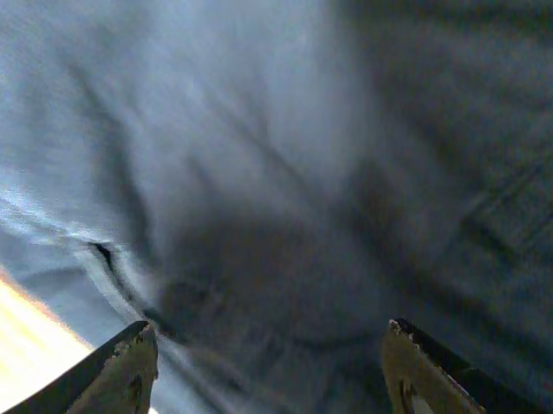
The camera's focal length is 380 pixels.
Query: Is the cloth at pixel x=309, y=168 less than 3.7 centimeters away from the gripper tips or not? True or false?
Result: False.
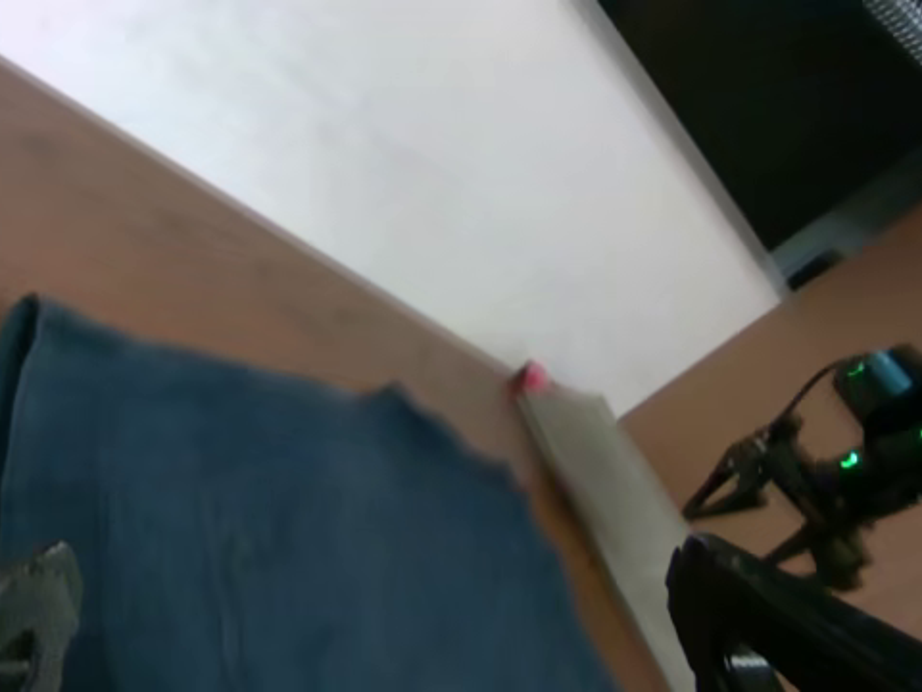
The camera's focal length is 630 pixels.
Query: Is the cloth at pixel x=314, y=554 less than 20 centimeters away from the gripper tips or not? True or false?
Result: False.
